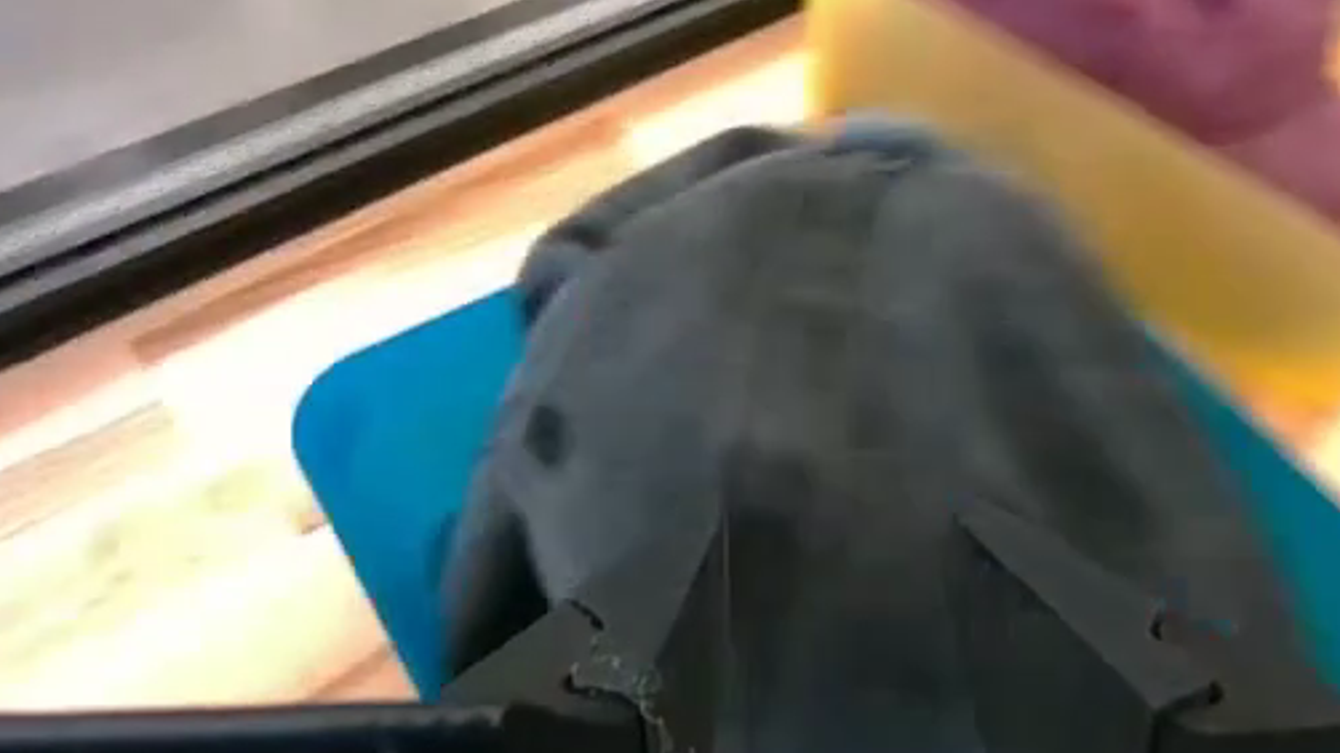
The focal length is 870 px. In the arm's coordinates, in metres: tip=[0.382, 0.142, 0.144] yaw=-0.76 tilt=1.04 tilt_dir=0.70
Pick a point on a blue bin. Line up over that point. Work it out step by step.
Blue bin: pixel (1338, 564)
Going straight down, the gripper lands at: (819, 589)
Error right in the picture ≈ 0.137 m
Error up in the picture ≈ 0.039 m
Picture right, in the arm's axes = (cos(yaw), sin(yaw)) = (cos(-0.76), sin(-0.76)) = (0.725, -0.689)
Picture up, in the arm's axes = (-sin(yaw), cos(yaw)) = (0.689, 0.725)
Move = error right × picture right + error up × picture up = 0.137 × (0.725, -0.689) + 0.039 × (0.689, 0.725) = (0.126, -0.066) m
Goal = tip + move = (0.382, 0.142) + (0.126, -0.066) = (0.508, 0.076) m
Length of the move = √(0.126² + (-0.066)²) = 0.142 m
Lined up before the move (within 0.02 m)? 0.142 ≥ 0.02, so no
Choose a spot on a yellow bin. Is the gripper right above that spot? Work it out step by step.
Yellow bin: pixel (1279, 303)
Going straight down, the gripper lands at: (819, 589)
Error right in the picture ≈ 0.163 m
Error up in the picture ≈ 0.132 m
Picture right, in the arm's axes = (cos(yaw), sin(yaw)) = (cos(-0.76), sin(-0.76)) = (0.725, -0.689)
Picture up, in the arm's axes = (-sin(yaw), cos(yaw)) = (0.689, 0.725)
Move = error right × picture right + error up × picture up = 0.163 × (0.725, -0.689) + 0.132 × (0.689, 0.725) = (0.209, -0.017) m
Goal = tip + move = (0.382, 0.142) + (0.209, -0.017) = (0.591, 0.125) m
Length of the move = √(0.209² + (-0.017)²) = 0.210 m
Lined up (within 0.02 m)? 0.210 ≥ 0.02, so no
